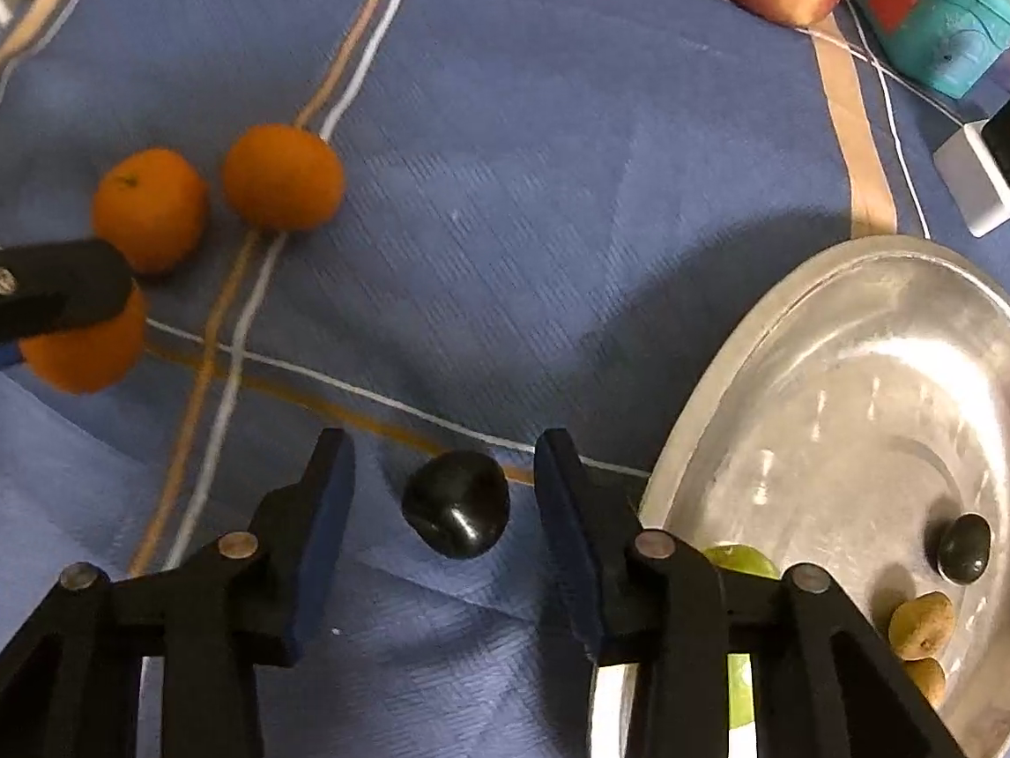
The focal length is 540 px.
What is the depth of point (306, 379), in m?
0.148
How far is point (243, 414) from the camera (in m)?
0.145
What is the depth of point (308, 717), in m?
0.114
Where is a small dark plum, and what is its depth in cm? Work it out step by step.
Pixel: (457, 504)
Edge pixels: (421, 539), (501, 466)
Size in pixels = sqrt((501 - 421)^2 + (539 - 466)^2) = 108 px
Physical size ≈ 2.6 cm
Depth = focal length * physical size / size in pixels = 540 * 2.6 / 108 = 13.0 cm
